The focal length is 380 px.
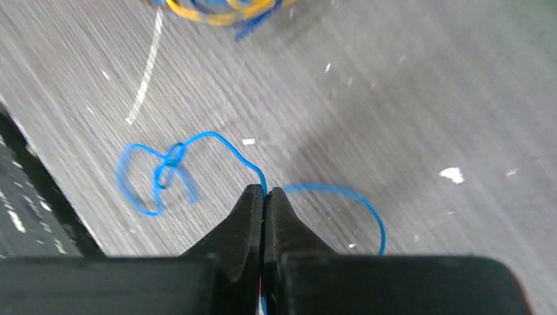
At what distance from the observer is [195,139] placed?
213 mm

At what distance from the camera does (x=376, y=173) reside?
0.652 feet

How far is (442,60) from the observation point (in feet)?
0.615

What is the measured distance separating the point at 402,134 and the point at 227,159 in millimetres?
94

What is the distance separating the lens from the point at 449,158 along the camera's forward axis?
0.192 meters

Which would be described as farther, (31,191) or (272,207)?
(31,191)

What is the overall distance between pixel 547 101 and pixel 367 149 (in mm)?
87

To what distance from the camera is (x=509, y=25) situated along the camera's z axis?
181mm

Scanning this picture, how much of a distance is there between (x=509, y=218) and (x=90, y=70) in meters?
0.241

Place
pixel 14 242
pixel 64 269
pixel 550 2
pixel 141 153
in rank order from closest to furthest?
pixel 64 269
pixel 550 2
pixel 141 153
pixel 14 242

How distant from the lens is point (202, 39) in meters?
0.206

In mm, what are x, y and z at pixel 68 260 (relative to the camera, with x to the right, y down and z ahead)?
(-19, 9, 34)

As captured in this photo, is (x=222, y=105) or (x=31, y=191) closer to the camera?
(x=222, y=105)

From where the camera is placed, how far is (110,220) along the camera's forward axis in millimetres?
228

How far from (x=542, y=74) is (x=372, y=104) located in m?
0.080

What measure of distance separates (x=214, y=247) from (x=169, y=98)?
0.481 feet

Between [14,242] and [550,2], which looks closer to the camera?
[550,2]

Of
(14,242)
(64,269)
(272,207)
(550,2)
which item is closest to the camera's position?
(64,269)

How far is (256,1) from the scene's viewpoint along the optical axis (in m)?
0.194

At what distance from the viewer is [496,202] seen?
19.1 centimetres

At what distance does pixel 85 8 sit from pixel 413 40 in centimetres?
18.4

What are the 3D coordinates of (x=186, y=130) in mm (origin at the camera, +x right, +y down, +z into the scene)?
(-52, -15, 214)

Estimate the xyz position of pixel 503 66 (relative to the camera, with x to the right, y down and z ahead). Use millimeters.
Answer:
(109, -44, 183)
